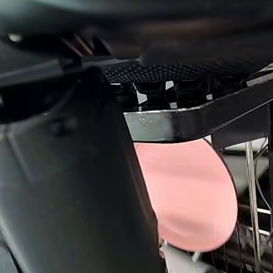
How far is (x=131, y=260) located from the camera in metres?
0.064

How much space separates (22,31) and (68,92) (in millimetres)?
13

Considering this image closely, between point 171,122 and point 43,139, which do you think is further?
point 171,122

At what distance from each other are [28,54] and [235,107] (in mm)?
70

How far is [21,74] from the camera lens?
55mm

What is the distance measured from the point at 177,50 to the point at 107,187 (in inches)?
1.36

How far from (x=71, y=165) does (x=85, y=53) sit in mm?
24

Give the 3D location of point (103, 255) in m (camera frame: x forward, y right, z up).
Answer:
(0.061, -0.008, -0.029)

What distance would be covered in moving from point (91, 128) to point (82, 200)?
16 mm

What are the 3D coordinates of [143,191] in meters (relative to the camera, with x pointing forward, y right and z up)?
(0.072, 0.002, -0.016)

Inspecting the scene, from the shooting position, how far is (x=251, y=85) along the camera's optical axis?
0.319 feet

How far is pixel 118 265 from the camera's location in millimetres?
63

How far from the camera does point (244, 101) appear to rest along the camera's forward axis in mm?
96

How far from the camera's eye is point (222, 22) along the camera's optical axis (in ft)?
0.154

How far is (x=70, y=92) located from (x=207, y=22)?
3.0 cm

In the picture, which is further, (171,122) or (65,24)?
(171,122)

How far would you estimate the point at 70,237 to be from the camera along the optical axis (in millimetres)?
57

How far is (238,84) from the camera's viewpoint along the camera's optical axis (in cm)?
9.5

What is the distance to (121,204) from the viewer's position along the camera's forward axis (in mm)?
62

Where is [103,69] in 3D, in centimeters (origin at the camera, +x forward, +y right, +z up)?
(7.4, -0.9, 1.9)
